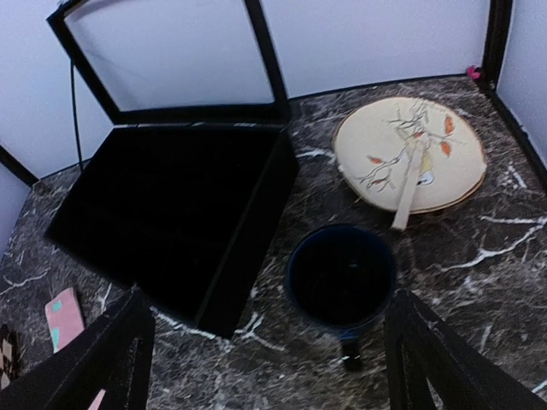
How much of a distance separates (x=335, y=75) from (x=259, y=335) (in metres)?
0.421

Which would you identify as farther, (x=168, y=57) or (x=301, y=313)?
(x=168, y=57)

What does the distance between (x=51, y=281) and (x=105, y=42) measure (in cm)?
42.7

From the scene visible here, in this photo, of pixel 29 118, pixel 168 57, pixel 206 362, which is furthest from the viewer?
pixel 29 118

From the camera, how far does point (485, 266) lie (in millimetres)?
250

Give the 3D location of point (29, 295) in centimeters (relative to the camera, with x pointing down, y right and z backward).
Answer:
(18.0, -46.9, -43.5)

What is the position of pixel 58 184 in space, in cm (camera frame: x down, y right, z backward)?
(-5.5, -52.1, -61.3)

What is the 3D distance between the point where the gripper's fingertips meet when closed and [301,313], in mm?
142

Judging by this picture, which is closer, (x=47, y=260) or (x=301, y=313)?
(x=301, y=313)

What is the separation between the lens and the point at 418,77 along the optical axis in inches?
17.60

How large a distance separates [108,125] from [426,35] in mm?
636

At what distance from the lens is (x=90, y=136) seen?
0.572 metres

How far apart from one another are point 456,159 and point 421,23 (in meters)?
0.241

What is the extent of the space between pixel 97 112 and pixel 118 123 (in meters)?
0.087

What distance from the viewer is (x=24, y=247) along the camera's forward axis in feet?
1.731

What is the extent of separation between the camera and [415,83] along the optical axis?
0.428 metres

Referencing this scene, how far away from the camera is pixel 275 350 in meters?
0.277

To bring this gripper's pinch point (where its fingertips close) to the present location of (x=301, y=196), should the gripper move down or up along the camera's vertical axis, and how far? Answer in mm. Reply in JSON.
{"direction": "up", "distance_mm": 42}

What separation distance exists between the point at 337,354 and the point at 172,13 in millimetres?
417

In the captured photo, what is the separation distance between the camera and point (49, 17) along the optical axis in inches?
11.99

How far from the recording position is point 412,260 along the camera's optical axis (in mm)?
284

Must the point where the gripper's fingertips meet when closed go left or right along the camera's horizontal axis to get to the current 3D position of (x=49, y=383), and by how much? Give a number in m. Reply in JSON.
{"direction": "left", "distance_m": 0.041}

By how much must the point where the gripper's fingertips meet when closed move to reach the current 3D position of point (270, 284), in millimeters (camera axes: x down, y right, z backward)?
(59, 5, -240)

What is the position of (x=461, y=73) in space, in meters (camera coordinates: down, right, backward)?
(-0.250, 0.372, -0.431)

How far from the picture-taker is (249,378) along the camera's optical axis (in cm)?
26.7

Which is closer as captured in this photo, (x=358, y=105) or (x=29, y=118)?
(x=358, y=105)

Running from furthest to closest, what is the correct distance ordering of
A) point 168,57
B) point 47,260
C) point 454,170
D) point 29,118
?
point 29,118, point 47,260, point 168,57, point 454,170
